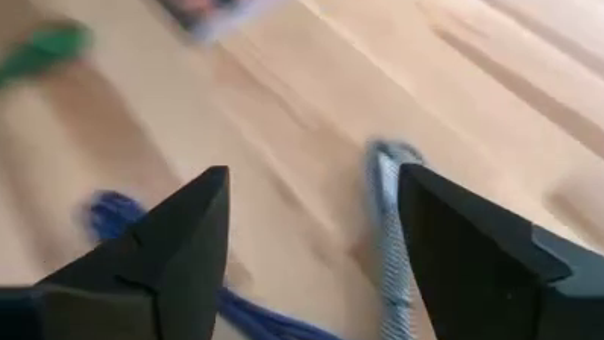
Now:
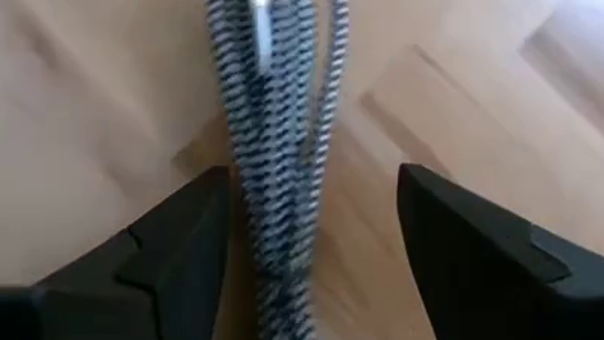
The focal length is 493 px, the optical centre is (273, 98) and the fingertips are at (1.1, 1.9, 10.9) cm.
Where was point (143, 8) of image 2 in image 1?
[331, 176]
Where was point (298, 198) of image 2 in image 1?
[401, 257]
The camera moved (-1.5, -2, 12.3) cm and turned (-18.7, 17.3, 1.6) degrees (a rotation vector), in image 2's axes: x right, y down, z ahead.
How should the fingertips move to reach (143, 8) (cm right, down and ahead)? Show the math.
Match in image 1: (331, 176)
Lens distortion: small
Corrected for the turn = (331, 176) rotated by (18.7, -17.3, -1.6) degrees = (179, 13)
Disparity in x = 179 - 143 = 36 px
Pixels from centre = 179 - 273 = -94 px
Depth = (focal length * move right - pixels from centre * move ahead) / disparity = (493 * (-1.5) - (-94) * 12.3) / 36 = (-739.5 - (-1156.2)) / 36 = 416.7 / 36 = 11.6 cm
Right of the camera = (x - centre x) * depth / focal length = (143 - 273) * 11.6 / 493 = -3.1 cm
Down from the camera = (y - centre y) * depth / focal length = (8 - 98) * 11.6 / 493 = -2.1 cm
From the fingertips = (right, down, depth) - fingertips = (-3.1, -2.1, 11.6) - (1.1, 1.9, 10.9) = (-4.2, -4.0, 0.7) cm
If I closed now, would that point be between the fingertips? no
